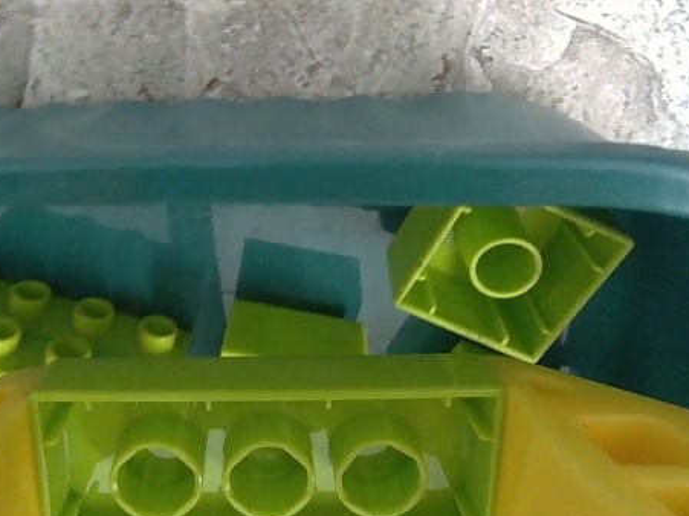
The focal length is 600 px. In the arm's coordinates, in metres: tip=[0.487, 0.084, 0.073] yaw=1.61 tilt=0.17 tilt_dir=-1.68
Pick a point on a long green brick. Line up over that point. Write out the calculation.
Long green brick: at (266, 452)
Spot straight below the gripper: (266, 395)
Error right in the image ≈ 0.002 m
Error up in the image ≈ -0.001 m
Image right, in the arm's axes = (cos(yaw), sin(yaw)) = (cos(1.61), sin(1.61)) = (-0.039, 0.999)
Image up, in the arm's axes = (-sin(yaw), cos(yaw)) = (-0.999, -0.039)
Move = error right × image right + error up × image up = 0.002 × (-0.039, 0.999) + (-0.001) × (-0.999, -0.039) = (0.001, 0.002) m
Target = tip + move = (0.487, 0.084) + (0.001, 0.002) = (0.488, 0.086) m
Distance to move = √(0.001² + 0.002²) = 0.002 m
Already lined up (within 0.02 m)? 0.002 < 0.02, so yes
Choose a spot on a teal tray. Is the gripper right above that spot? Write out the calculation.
Teal tray: at (228, 170)
Spot straight below the gripper: (266, 395)
Error right in the image ≈ -0.001 m
Error up in the image ≈ 0.044 m
Image right, in the arm's axes = (cos(yaw), sin(yaw)) = (cos(1.61), sin(1.61)) = (-0.039, 0.999)
Image up, in the arm's axes = (-sin(yaw), cos(yaw)) = (-0.999, -0.039)
Move = error right × image right + error up × image up = -0.001 × (-0.039, 0.999) + 0.044 × (-0.999, -0.039) = (-0.044, -0.003) m
Target = tip + move = (0.487, 0.084) + (-0.044, -0.003) = (0.443, 0.081) m
Distance to move = √((-0.044)² + (-0.003)²) = 0.044 m
Lined up (within 0.02 m)? 0.044 ≥ 0.02, so no
